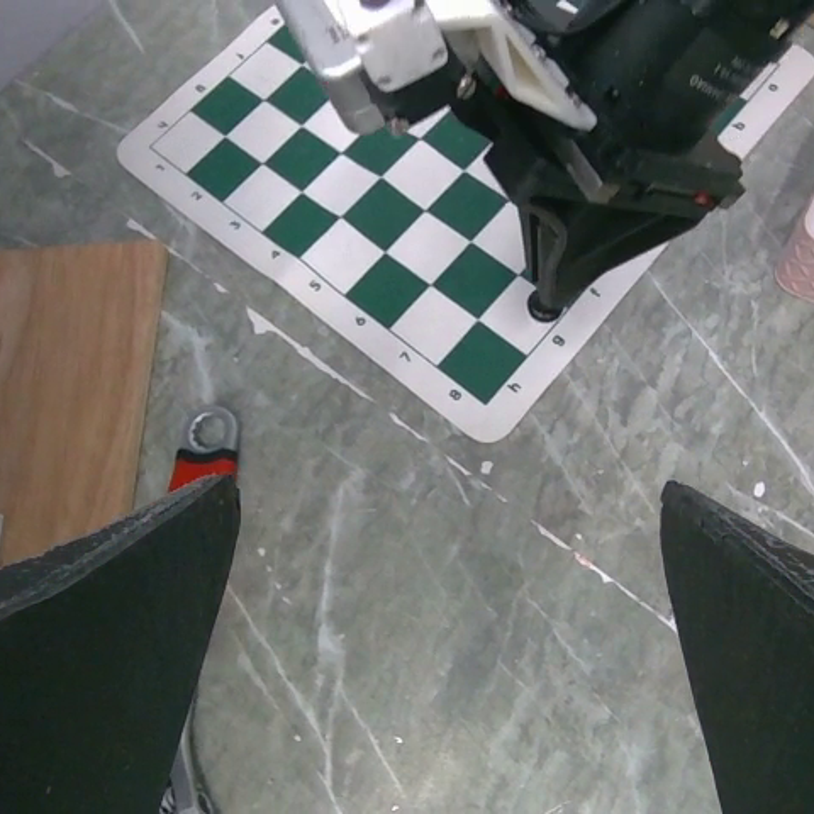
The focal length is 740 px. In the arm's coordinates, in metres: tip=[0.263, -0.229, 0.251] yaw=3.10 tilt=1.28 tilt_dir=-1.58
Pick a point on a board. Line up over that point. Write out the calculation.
Board: pixel (370, 219)
Spot straight below the gripper: (506, 628)
Gap right in the picture ≈ -0.083 m
Gap up in the picture ≈ 0.243 m
Picture right, in the arm's axes = (cos(yaw), sin(yaw)) = (cos(3.10), sin(3.10)) = (-0.999, 0.042)
Picture up, in the arm's axes = (-sin(yaw), cos(yaw)) = (-0.042, -0.999)
Move = gap right × picture right + gap up × picture up = -0.083 × (-0.999, 0.042) + 0.243 × (-0.042, -0.999) = (0.073, -0.246) m
Target = tip + move = (0.263, -0.229) + (0.073, -0.246) = (0.336, -0.475) m
Length of the move = √(0.073² + (-0.246)²) = 0.257 m
Already lined up (within 0.02 m)? 0.257 ≥ 0.02, so no
